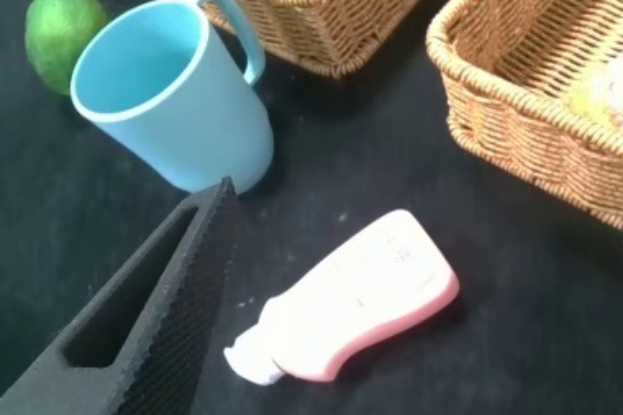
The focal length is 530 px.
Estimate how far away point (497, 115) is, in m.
0.256
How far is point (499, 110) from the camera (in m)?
0.251
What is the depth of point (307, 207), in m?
0.315
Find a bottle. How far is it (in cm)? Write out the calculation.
Position in the image: (354, 297)
Endpoints: (241, 376), (436, 246)
Size in pixels = sqrt((436 - 241)^2 + (376 - 246)^2) = 234 px
Real size ≈ 11.3 cm
Distance from the camera = focal length * real size / size in pixels = 530 * 11.3 / 234 = 25.6 cm
